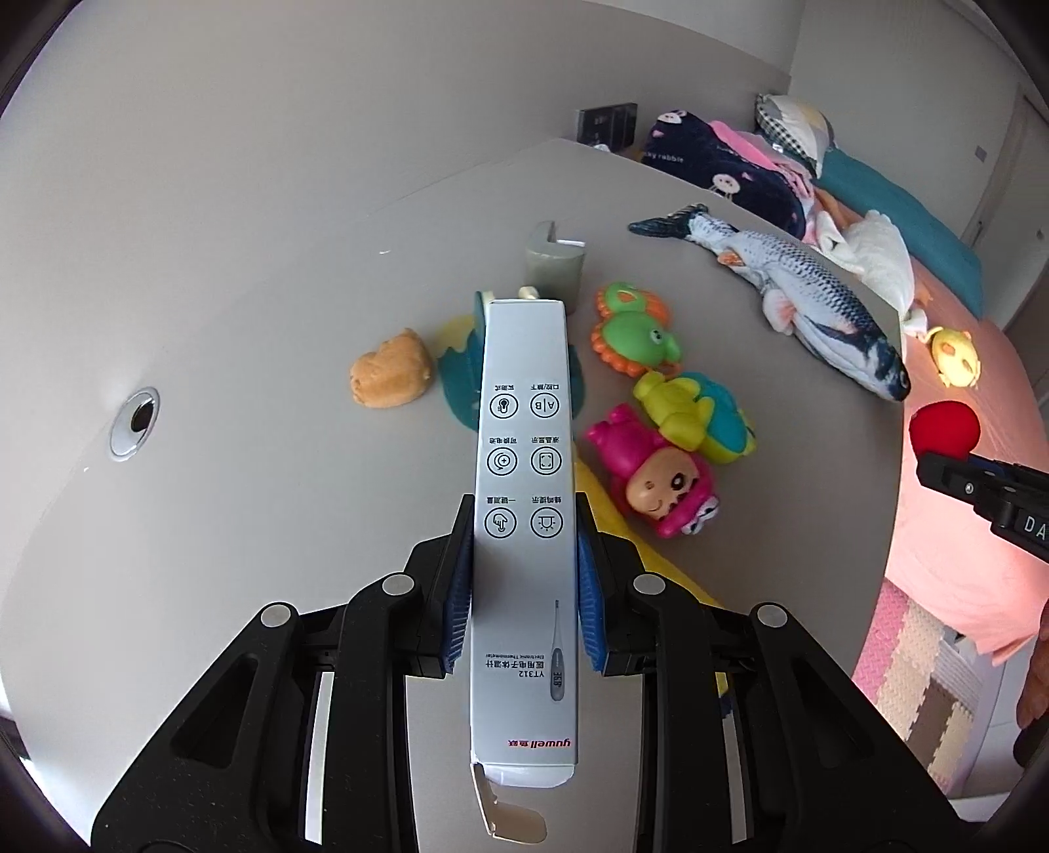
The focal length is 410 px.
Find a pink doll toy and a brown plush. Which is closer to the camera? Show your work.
Pink doll toy: pixel (668, 484), depth ≈ 15.4 cm
Brown plush: pixel (387, 377), depth ≈ 19.1 cm
Compare the depths: 15.4 < 19.1
Closer to the camera: pink doll toy
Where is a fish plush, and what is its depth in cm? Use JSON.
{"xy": [806, 303], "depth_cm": 22.3}
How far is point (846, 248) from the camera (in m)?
0.75
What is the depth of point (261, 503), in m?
0.17
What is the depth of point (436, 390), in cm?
21.7
